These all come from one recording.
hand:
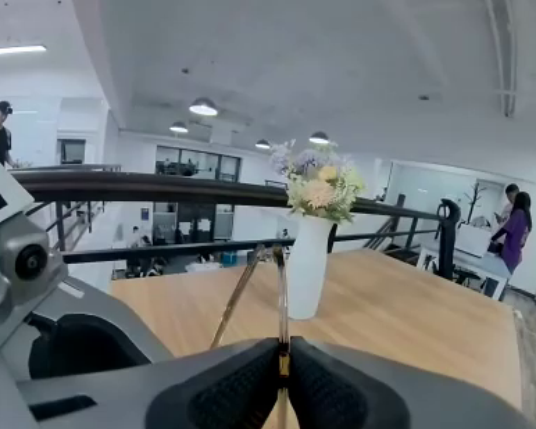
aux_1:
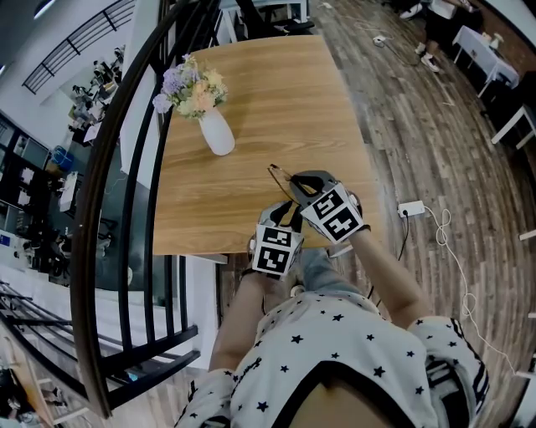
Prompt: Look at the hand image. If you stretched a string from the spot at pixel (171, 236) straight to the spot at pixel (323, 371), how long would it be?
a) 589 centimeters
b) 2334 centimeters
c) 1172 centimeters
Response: a) 589 centimeters

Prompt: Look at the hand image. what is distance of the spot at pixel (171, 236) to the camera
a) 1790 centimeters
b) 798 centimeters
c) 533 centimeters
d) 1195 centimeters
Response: c) 533 centimeters

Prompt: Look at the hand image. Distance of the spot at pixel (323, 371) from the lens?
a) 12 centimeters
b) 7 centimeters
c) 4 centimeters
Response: b) 7 centimeters

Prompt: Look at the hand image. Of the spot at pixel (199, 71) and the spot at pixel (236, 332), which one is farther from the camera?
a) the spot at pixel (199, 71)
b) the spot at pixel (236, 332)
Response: a) the spot at pixel (199, 71)

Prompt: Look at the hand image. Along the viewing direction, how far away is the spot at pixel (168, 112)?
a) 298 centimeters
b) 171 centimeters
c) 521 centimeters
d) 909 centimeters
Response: c) 521 centimeters

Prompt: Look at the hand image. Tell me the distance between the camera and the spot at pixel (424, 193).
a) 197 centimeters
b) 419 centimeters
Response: b) 419 centimeters

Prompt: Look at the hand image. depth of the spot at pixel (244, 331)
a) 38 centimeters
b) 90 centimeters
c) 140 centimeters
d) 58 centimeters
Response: a) 38 centimeters

